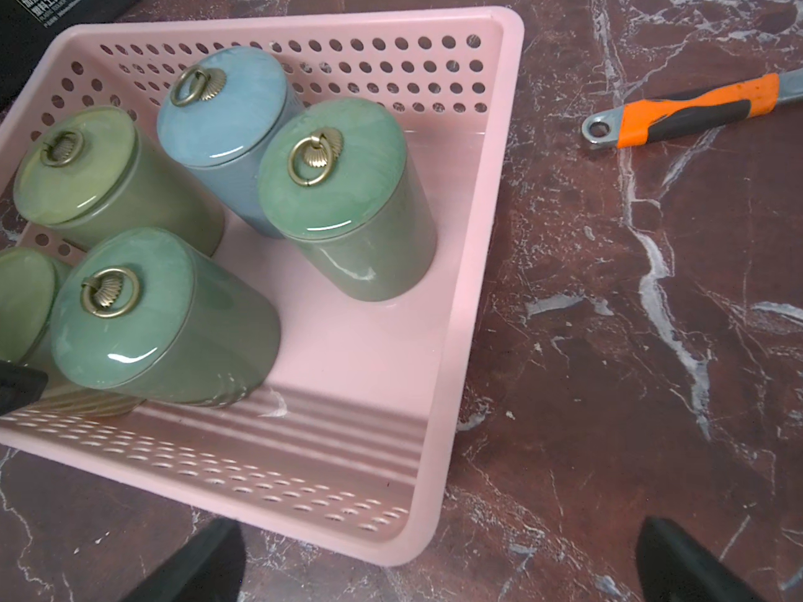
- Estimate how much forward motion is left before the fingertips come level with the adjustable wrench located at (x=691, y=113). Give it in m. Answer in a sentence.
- Counting only the direction the gripper points, the adjustable wrench located at (x=691, y=113) is ahead of the jaw tips by 0.223 meters.
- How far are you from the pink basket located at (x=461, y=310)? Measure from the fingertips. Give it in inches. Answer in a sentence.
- The distance from the fingertips to the pink basket located at (x=461, y=310) is 3.6 inches.
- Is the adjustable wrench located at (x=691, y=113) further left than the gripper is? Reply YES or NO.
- NO
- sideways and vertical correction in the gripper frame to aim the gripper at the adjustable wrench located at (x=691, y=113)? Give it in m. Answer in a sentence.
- In gripper coordinates, pointing the fingers straight at the adjustable wrench located at (x=691, y=113) calls for a shift of 0.157 meters right and 0.069 meters up.
